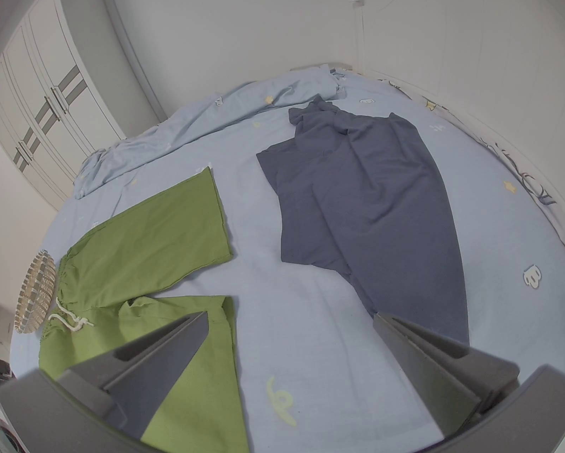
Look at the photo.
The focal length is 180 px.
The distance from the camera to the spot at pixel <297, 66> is 115 cm.
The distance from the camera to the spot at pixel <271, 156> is 37 cm.
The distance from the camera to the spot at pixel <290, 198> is 28 cm.
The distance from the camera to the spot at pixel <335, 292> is 19 cm.
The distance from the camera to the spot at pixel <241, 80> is 119 cm.
